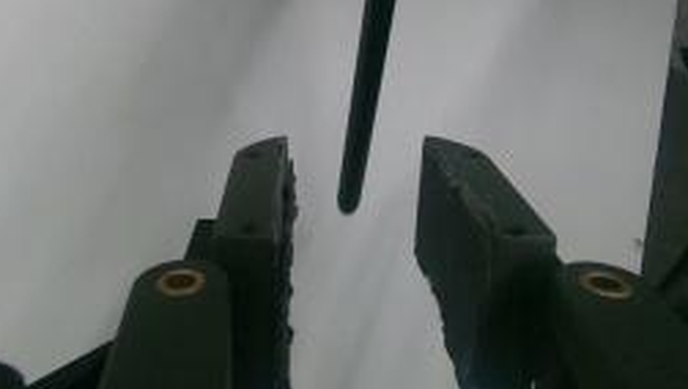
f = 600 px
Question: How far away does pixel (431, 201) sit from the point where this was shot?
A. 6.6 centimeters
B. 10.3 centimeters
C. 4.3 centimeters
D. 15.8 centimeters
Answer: B

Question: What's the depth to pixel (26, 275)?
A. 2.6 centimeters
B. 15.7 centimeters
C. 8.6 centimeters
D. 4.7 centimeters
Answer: B

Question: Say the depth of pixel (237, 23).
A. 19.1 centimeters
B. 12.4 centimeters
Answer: A

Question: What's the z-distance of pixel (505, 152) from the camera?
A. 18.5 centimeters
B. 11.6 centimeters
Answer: A

